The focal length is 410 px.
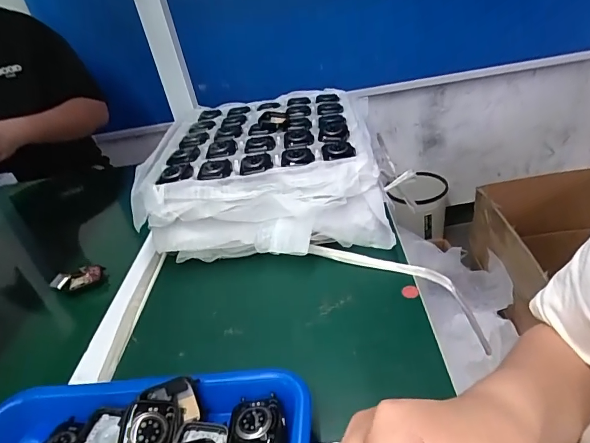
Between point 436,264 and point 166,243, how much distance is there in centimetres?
67.5

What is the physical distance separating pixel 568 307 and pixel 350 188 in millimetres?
231

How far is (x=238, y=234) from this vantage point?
0.468m

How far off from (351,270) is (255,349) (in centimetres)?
13.2

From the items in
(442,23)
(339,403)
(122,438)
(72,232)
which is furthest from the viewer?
(72,232)

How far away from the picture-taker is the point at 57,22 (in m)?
1.196

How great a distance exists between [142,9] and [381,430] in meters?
0.704

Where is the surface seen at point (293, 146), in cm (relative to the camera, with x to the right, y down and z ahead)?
(-0.1, -8.9, 49.1)

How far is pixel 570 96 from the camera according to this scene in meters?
1.176

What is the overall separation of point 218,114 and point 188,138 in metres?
0.085

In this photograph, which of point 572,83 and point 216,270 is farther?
point 572,83

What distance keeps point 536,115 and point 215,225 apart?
1.138m

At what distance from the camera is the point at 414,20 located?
0.609 m

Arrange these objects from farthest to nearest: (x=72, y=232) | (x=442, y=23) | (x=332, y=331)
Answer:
1. (x=72, y=232)
2. (x=442, y=23)
3. (x=332, y=331)

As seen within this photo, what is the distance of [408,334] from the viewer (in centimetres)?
36.6

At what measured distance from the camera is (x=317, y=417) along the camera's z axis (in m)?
0.321

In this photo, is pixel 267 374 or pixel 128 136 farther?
pixel 128 136

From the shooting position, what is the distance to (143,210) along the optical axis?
47.2cm

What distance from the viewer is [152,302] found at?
18.05 inches

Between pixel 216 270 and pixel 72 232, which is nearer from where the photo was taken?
pixel 216 270

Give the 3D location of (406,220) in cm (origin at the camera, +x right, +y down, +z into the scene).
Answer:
(32.5, -0.2, 118.2)

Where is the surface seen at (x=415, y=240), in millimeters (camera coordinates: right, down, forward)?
(296, 46, 994)

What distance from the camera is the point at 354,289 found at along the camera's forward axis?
0.419 m
